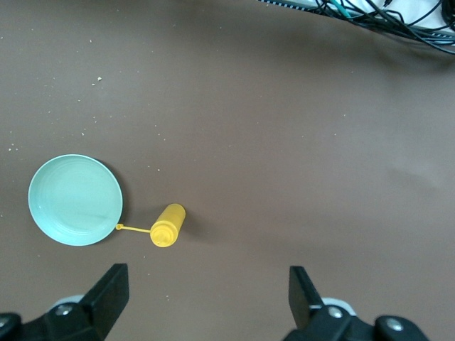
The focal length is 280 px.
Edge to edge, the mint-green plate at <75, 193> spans 0.196m.
